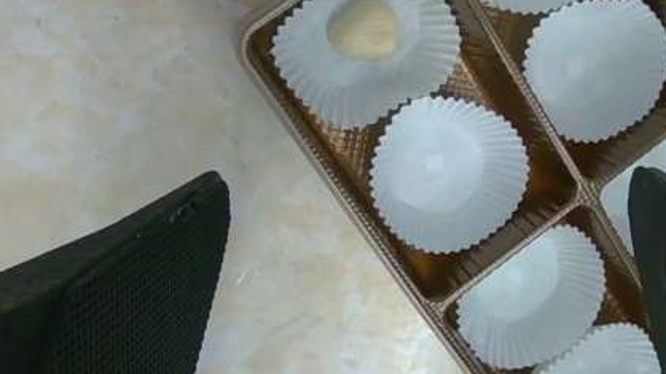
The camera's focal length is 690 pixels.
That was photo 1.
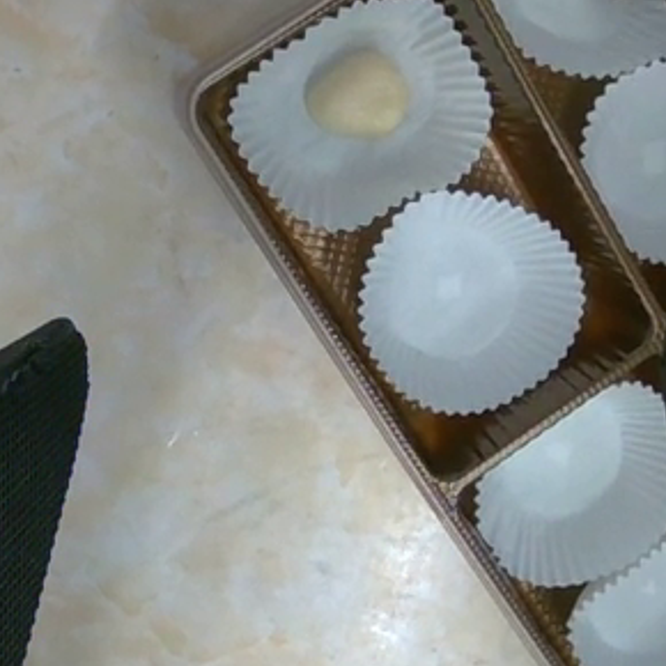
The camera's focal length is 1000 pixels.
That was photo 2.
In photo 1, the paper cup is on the right.
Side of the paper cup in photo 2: right.
